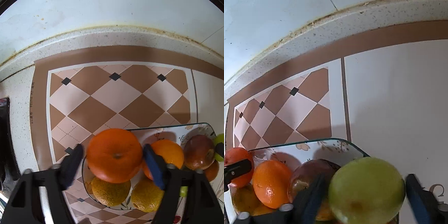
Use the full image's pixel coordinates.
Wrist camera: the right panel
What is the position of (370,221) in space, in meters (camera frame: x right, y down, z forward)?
(0.020, 0.068, 0.080)

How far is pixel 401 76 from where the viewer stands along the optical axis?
6.69 inches

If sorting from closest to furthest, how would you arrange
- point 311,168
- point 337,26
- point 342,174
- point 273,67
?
point 342,174 < point 311,168 < point 337,26 < point 273,67

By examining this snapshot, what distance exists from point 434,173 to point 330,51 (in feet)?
0.69

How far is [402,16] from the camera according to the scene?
170 millimetres

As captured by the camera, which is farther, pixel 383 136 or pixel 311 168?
pixel 383 136

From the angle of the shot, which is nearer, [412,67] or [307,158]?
[412,67]

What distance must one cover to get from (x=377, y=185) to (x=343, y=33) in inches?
7.92

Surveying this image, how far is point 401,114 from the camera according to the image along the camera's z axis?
6.32 inches

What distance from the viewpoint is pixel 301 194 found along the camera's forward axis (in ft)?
0.29

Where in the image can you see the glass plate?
[325, 141]

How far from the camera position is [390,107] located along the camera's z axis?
16.8 centimetres

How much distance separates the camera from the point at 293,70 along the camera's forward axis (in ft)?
0.82

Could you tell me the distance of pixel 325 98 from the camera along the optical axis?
0.684ft

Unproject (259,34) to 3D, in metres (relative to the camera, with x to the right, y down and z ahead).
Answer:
(-0.119, -0.119, 0.197)

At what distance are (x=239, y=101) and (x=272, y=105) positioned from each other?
0.453ft

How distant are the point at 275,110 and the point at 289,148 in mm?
89

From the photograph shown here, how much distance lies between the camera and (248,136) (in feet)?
0.91
